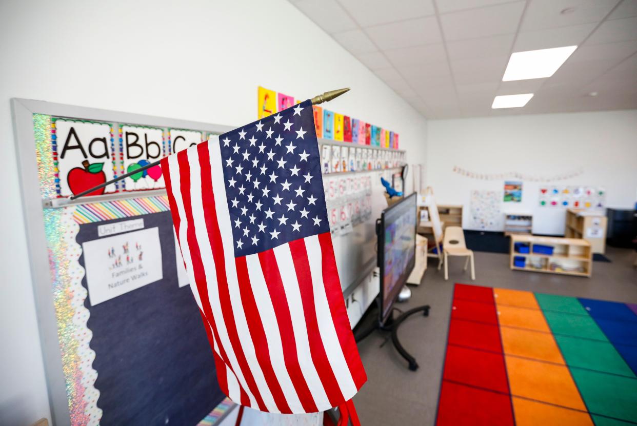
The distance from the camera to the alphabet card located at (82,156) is 50.0 inches.
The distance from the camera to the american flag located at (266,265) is 47.5 inches.
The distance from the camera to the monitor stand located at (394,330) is 132.4 inches.
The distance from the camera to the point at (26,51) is 44.6 inches.
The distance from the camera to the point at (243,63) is 77.2 inches.
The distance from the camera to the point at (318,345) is 47.0 inches.
